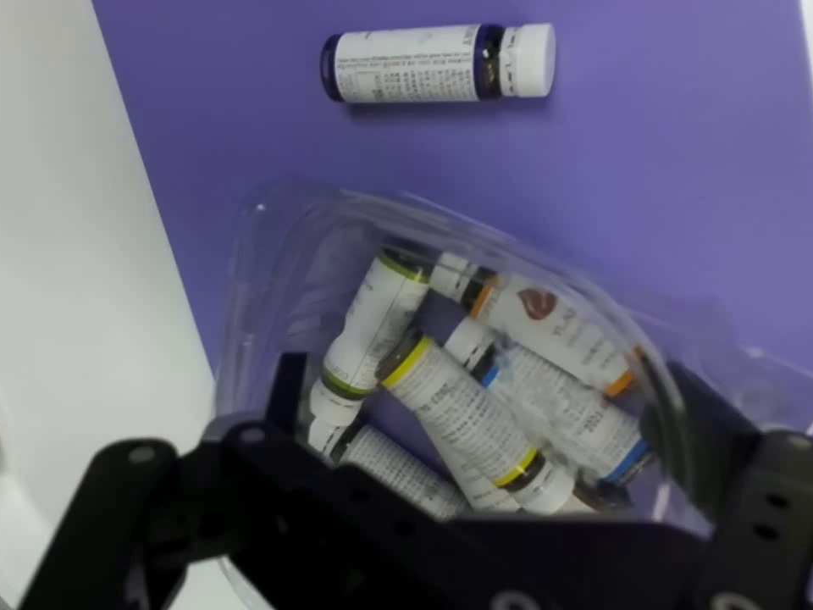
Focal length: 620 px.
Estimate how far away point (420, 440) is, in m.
0.264
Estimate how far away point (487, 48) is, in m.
0.198
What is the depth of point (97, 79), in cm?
30.0
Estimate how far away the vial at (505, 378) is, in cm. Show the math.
True size ≈ 9.7 cm
Opposite edges: (415, 321), (643, 466)
Apparent size = √((643 - 415)² + (466 - 321)²) = 270 px
Depth = focal length · true size / apparent size = 620 · 9.7 / 270 = 22.3 cm
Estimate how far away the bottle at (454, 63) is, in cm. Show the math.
True size ≈ 7.9 cm
Opposite edges: (321, 72), (554, 57)
Apparent size = √((554 - 321)² + (72 - 57)²) = 233 px
Depth = focal length · true size / apparent size = 620 · 7.9 / 233 = 21.0 cm
